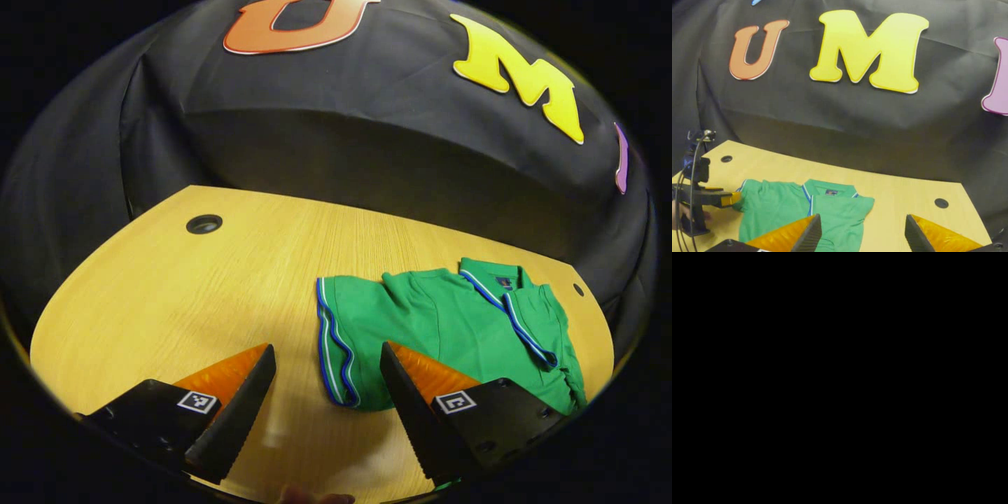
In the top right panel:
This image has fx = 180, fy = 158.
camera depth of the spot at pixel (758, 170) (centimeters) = 58
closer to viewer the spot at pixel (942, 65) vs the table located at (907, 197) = spot at pixel (942, 65)
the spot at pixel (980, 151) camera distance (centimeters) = 47
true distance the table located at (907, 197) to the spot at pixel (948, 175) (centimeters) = 23
